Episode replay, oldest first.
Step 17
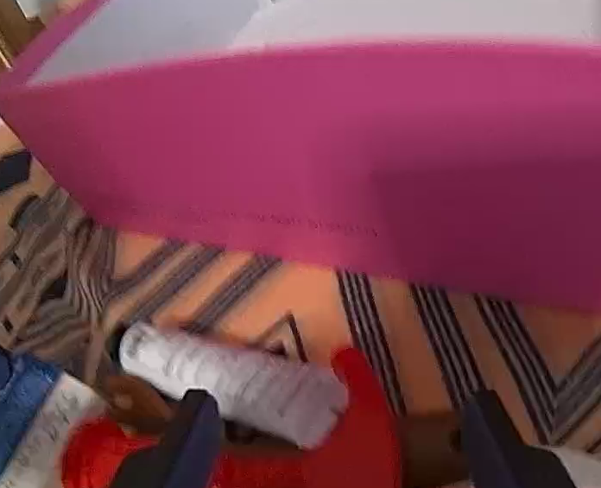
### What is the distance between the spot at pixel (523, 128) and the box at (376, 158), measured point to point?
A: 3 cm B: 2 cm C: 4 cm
C

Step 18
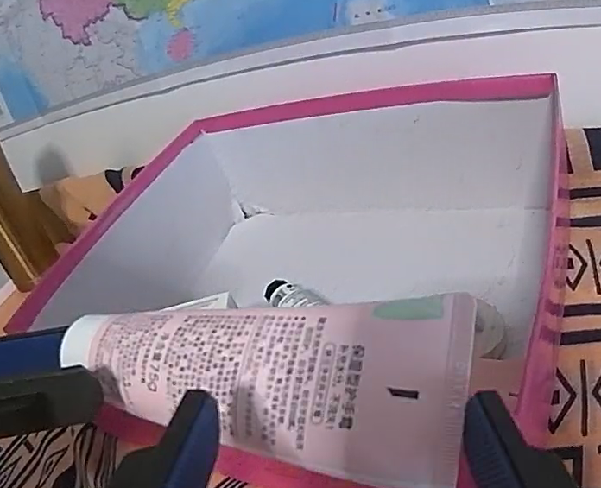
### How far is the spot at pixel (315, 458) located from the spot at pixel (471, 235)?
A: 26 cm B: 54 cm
A

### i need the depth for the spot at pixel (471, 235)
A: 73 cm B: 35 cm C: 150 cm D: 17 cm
B

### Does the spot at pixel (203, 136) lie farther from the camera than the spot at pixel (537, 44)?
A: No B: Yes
B

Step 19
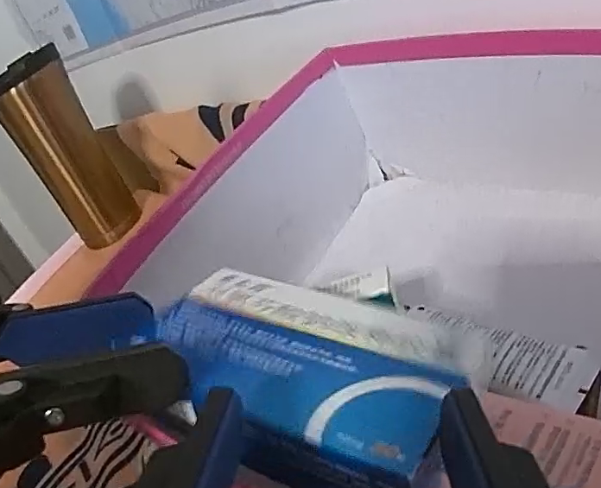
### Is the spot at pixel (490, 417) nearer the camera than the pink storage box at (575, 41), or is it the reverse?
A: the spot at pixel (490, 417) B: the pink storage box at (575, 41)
A

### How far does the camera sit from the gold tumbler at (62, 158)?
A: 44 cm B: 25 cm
A

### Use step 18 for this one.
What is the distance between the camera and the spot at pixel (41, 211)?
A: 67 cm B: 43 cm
A

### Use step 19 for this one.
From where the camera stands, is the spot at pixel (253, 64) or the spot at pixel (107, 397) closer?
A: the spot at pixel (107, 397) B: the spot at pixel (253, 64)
A

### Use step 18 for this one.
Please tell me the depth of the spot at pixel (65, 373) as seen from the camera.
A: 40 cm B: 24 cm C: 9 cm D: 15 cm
D

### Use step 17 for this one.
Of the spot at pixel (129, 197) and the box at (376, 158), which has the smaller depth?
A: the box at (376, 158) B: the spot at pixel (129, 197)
A

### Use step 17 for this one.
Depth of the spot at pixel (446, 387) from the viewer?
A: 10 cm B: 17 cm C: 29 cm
B

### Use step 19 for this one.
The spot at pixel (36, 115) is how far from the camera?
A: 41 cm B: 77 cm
A

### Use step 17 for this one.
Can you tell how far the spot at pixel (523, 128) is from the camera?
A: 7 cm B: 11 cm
B

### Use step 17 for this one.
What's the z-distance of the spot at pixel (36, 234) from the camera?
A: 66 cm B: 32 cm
B

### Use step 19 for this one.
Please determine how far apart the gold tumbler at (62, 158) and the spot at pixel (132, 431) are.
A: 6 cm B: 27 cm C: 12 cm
B

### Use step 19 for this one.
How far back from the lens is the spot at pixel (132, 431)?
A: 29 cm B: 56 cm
A

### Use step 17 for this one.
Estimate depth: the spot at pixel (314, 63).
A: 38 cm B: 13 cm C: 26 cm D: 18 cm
B

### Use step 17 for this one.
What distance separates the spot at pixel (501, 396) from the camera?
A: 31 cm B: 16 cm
B

